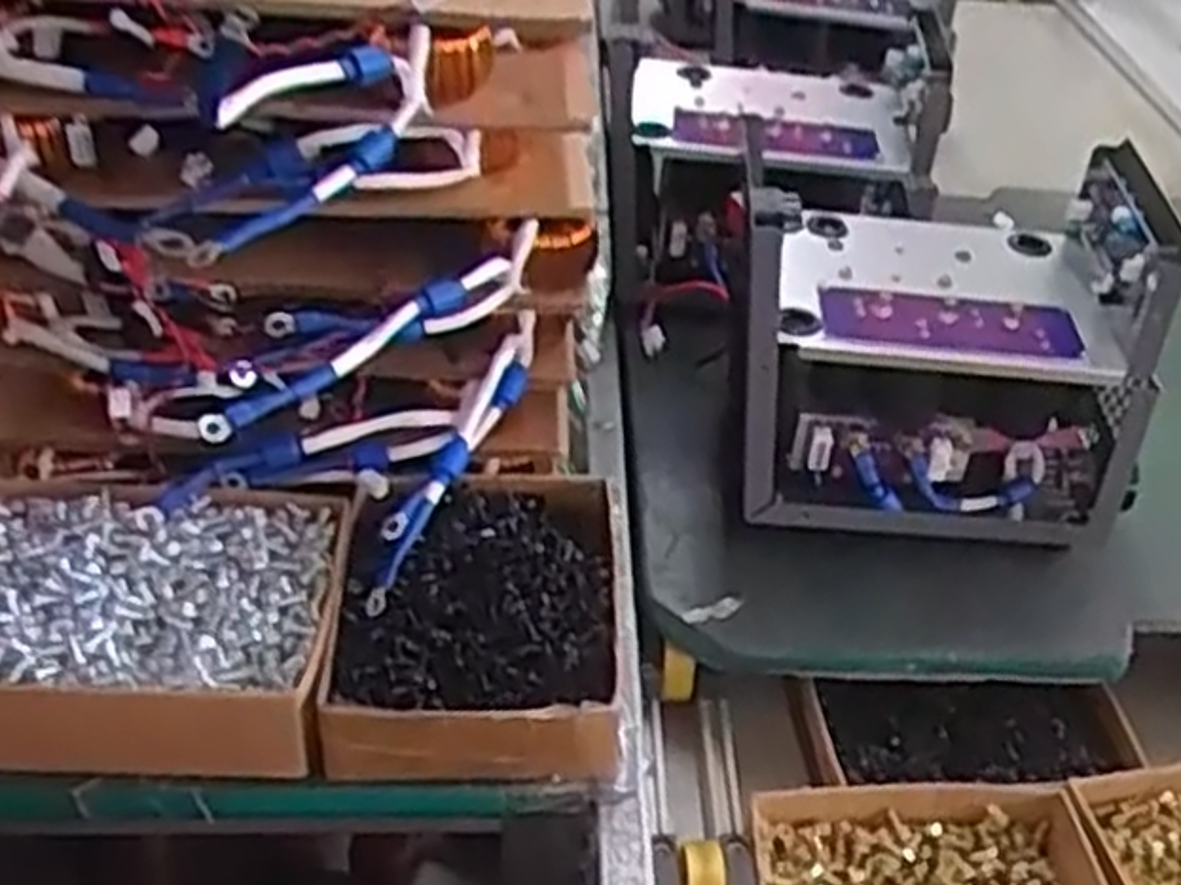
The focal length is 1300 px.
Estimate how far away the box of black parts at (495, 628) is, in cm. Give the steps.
Opposite edges: (330, 659), (633, 659)
Real size: about 14.9 cm
Size in pixels = 633 - 330 = 303 px
Distance = focal length * real size / size in pixels = 1300 * 14.9 / 303 = 63.9 cm
